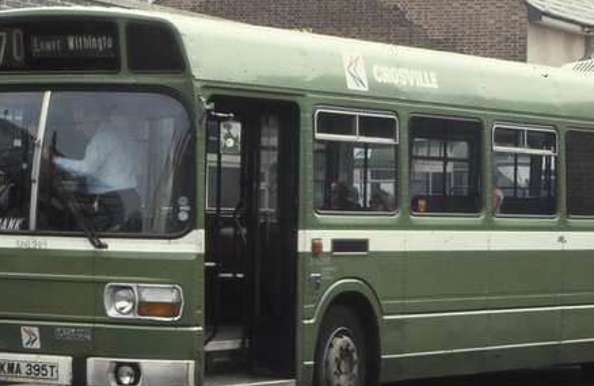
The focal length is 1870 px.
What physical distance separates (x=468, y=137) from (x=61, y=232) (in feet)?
13.7

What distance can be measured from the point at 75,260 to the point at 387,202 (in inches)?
116

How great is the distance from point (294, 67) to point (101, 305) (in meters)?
2.34

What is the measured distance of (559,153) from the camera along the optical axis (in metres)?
16.5

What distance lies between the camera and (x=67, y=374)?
40.0 feet

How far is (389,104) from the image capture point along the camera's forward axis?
46.8 feet

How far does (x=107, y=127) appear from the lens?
12316 mm

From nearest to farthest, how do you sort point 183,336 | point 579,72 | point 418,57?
point 183,336, point 418,57, point 579,72

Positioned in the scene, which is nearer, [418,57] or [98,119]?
[98,119]

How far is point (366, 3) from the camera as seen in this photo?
48.2 m

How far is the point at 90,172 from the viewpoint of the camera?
40.4ft

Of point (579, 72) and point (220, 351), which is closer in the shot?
point (220, 351)

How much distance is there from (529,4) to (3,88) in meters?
34.1

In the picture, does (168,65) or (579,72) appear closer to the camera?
(168,65)

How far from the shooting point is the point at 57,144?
488 inches

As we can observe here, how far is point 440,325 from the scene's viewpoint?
1492 centimetres

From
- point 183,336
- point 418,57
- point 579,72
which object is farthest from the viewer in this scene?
point 579,72

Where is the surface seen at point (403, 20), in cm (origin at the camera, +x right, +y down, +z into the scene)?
(272, -439, 4780)

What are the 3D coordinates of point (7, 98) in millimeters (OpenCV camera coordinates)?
(-1963, -644, 12741)

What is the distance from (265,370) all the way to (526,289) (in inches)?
145

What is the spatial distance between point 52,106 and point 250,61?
1.39 m

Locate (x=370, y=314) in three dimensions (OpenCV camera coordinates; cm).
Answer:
(56, 92, 1410)

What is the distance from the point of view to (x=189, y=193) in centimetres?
1218
